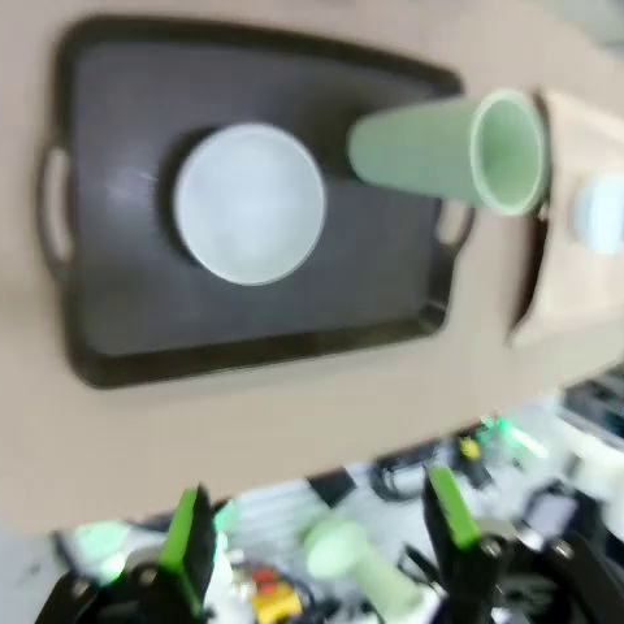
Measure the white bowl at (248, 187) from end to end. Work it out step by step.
Actual size ≈ 13.5 cm
Endpoints: (249, 124), (249, 284)
Apparent size = 284 − 124 = 160 px
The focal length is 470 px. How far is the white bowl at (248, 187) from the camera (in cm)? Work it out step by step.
Distance = focal length × actual size / apparent size = 470 × 13.5 / 160 = 39.7 cm
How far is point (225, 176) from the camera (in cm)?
36.6
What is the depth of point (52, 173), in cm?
30.9
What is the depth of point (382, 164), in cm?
38.6
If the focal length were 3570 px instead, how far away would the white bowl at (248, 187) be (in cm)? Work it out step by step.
Distance = focal length × actual size / apparent size = 3570 × 13.5 / 160 = 301.2 cm
